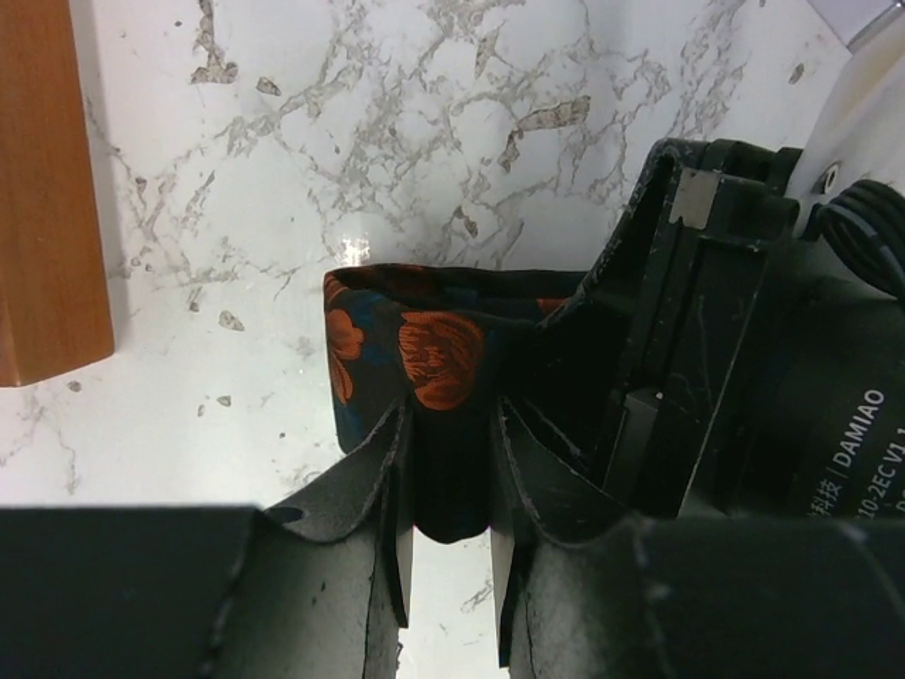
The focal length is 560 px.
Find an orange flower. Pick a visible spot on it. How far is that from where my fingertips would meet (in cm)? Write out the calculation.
Where the fingertips would meet: at (454, 411), depth ≈ 14.9 cm
Orange flower: at (441, 345), depth ≈ 13.5 cm
Ahead = object depth - fingertip depth = 13.5 - 14.9 = -1.4 cm
Right of the fingertips ≈ -0.3 cm
Down from the fingertips ≈ -1.8 cm
Straight-line distance = √(ahead² + right² + down²) = √((-1.4)² + (-0.3)² + (-1.8)²) = 2.3 cm
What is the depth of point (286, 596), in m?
0.047
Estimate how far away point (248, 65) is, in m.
0.201
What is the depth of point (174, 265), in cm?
21.7
